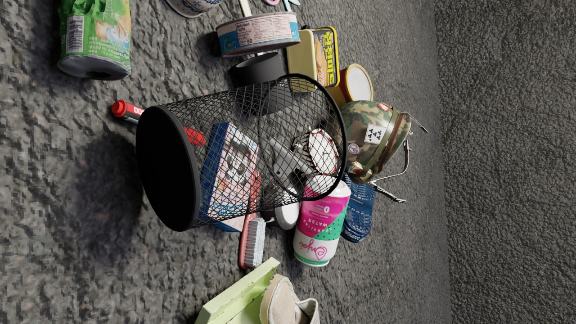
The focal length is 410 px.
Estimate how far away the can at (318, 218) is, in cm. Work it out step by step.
Endpoints: (340, 180), (318, 266)
Actual size ≈ 17.5 cm
Size in pixels = √((340 - 318)² + (266 - 180)²) = 89 px
Distance from the camera = focal length × actual size / size in pixels = 410 × 17.5 / 89 = 80.6 cm
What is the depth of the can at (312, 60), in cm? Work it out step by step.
Endpoints: (324, 26), (324, 87)
Actual size ≈ 12.9 cm
Size in pixels = 87 - 26 = 61 px
Distance from the camera = focal length × actual size / size in pixels = 410 × 12.9 / 61 = 86.7 cm
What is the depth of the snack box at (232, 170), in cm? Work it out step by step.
Endpoints: (237, 128), (217, 227)
Actual size ≈ 15.7 cm
Size in pixels = √((237 - 217)² + (227 - 128)²) = 101 px
Distance from the camera = focal length × actual size / size in pixels = 410 × 15.7 / 101 = 63.7 cm
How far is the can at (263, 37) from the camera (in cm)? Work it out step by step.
Endpoints: (218, 42), (297, 26)
Actual size ≈ 12.8 cm
Size in pixels = √((297 - 218)² + (42 - 26)²) = 81 px
Distance from the camera = focal length × actual size / size in pixels = 410 × 12.8 / 81 = 64.8 cm
